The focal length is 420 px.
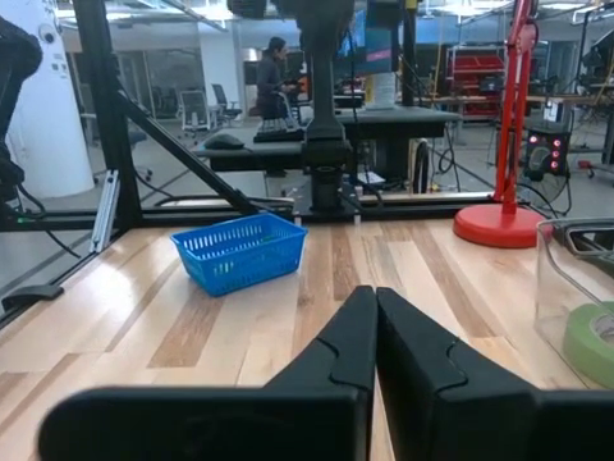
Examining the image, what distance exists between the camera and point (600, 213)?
117.30 inches

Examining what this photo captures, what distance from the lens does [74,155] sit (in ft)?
11.813

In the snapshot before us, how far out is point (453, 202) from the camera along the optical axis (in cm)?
79.5

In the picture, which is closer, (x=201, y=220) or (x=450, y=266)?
(x=450, y=266)

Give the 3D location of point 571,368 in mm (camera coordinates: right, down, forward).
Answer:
(235, 122, 350)

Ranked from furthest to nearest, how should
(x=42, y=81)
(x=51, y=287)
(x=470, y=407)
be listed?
1. (x=42, y=81)
2. (x=51, y=287)
3. (x=470, y=407)

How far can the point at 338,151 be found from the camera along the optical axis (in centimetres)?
71.3

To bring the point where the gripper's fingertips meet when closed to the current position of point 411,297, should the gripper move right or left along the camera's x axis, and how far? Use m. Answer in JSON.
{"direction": "right", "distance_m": 0.106}

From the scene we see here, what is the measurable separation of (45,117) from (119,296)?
359.6cm

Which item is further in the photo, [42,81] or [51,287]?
[42,81]

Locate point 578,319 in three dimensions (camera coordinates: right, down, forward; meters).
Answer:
(0.238, 0.078, 0.343)

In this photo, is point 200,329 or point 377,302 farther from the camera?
point 200,329

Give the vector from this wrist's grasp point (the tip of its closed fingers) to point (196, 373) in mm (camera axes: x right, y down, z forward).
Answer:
(-117, 109, 273)

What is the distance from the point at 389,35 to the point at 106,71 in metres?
0.627

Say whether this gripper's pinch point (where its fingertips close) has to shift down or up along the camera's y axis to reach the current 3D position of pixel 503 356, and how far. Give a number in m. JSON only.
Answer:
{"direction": "down", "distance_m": 0.098}

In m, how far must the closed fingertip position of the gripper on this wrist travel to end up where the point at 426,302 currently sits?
0.388

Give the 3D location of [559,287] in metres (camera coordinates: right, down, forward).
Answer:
(0.228, 0.051, 0.356)

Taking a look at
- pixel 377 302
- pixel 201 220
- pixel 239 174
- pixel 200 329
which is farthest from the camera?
pixel 239 174

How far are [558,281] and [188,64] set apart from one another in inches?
178.01

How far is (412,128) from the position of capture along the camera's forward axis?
1174 mm

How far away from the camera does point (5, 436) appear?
1.071 ft

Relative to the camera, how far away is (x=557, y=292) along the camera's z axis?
0.362 m

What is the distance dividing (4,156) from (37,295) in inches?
14.83

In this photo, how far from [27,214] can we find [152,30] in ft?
13.113

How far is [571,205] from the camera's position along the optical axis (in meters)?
3.147

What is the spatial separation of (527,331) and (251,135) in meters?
1.103

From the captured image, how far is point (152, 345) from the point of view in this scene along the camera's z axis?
0.426 meters
